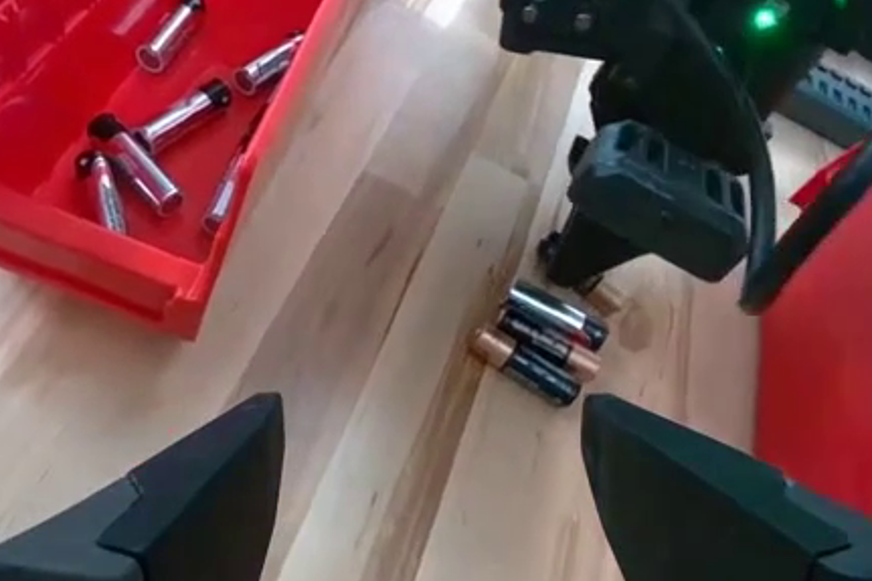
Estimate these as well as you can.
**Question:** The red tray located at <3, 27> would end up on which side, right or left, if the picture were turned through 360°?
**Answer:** left

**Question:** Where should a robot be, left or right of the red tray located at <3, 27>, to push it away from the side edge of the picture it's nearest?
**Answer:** left

